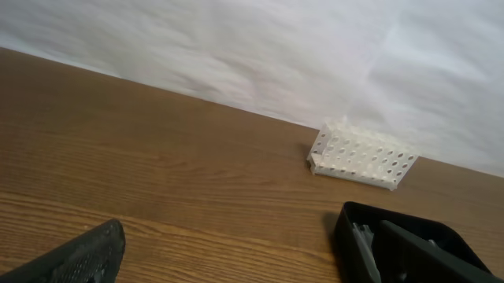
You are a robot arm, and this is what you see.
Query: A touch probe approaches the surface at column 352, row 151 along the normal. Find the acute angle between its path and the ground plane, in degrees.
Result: 0 deg
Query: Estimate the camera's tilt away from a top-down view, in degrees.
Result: 61 deg
